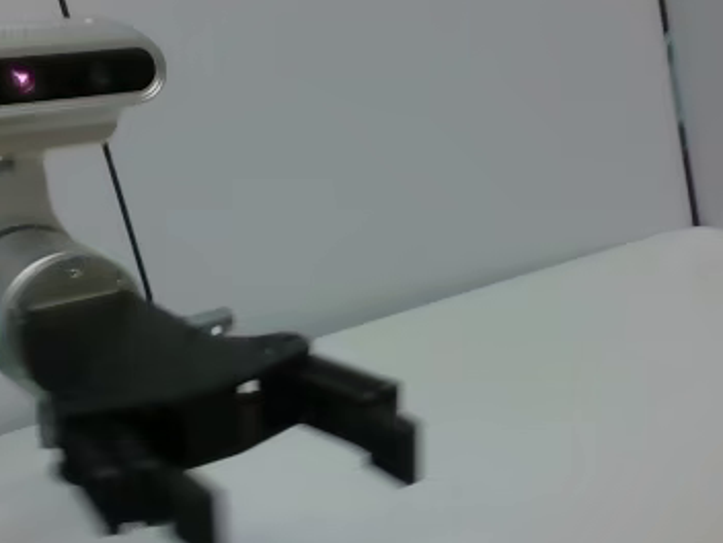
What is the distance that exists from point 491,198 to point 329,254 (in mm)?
123

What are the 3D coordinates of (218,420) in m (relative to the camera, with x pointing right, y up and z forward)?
(-0.044, -0.046, 0.381)

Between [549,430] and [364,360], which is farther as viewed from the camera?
[364,360]

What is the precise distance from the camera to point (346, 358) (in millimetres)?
824

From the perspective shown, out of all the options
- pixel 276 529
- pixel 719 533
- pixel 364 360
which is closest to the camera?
pixel 719 533

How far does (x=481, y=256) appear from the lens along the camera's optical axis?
0.90 meters

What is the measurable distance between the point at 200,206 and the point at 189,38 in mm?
112

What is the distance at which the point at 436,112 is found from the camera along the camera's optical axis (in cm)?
86.9

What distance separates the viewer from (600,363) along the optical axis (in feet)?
2.37

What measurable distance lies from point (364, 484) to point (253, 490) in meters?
0.06

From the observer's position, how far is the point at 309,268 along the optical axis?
0.88 m

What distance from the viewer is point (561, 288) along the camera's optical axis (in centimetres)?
87.0

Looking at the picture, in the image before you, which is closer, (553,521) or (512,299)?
(553,521)

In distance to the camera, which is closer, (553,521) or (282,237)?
(553,521)

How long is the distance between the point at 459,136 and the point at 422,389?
0.715 feet

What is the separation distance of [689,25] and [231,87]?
31.2 centimetres

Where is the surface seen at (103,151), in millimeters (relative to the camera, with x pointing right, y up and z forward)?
(-171, 80, 825)

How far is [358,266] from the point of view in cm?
88.4

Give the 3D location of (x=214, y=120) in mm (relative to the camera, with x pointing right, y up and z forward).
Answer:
(-99, 101, 835)

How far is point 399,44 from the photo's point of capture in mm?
852

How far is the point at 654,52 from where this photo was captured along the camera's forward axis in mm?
895

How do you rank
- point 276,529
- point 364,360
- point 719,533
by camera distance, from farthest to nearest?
point 364,360 → point 276,529 → point 719,533

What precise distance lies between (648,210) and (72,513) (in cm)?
47.8
